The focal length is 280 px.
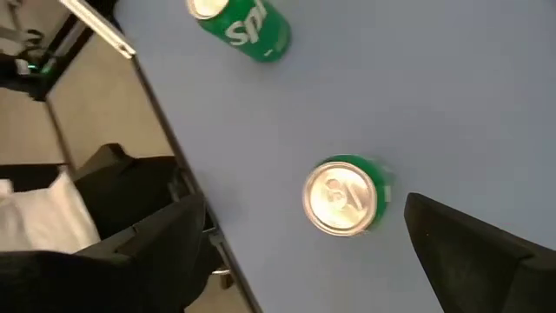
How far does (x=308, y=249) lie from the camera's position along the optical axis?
328mm

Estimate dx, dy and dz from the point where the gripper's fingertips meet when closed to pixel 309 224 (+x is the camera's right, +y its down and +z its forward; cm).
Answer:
(2.4, 6.0, 22.1)

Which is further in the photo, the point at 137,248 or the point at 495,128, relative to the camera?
the point at 495,128

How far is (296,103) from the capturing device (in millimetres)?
348

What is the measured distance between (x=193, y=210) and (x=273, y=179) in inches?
10.45

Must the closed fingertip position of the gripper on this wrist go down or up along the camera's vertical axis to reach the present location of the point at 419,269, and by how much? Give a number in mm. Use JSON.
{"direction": "down", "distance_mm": 92}

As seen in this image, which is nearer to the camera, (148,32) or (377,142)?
(377,142)

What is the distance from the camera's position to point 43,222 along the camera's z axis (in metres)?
0.539

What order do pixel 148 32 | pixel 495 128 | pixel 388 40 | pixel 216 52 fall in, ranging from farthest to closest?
pixel 148 32 > pixel 216 52 > pixel 388 40 > pixel 495 128

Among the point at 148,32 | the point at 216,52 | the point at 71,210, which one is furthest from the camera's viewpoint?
the point at 71,210

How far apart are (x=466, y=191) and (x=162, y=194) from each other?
1.920 feet

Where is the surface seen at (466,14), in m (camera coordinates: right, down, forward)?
(0.182, -0.141, 0.273)

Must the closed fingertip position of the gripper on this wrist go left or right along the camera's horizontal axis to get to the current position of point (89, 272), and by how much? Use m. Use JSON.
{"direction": "left", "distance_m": 0.044}

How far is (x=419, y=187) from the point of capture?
0.924 ft

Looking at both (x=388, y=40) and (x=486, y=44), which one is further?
(x=388, y=40)

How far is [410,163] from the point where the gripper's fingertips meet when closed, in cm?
21.7

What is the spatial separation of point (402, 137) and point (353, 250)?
0.433 ft

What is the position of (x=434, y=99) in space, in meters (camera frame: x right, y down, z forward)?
(0.156, -0.059, 0.281)

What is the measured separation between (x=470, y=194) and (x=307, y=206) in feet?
0.556

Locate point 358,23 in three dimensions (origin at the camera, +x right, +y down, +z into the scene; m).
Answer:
(0.089, -0.154, 0.319)

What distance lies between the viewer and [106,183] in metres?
0.643

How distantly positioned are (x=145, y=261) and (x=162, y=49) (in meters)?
0.461

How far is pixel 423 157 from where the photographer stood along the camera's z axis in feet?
0.924

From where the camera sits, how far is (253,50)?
319mm

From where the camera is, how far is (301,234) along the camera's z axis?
1.094 ft

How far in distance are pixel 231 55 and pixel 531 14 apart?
0.327 m

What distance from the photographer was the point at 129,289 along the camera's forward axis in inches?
2.38
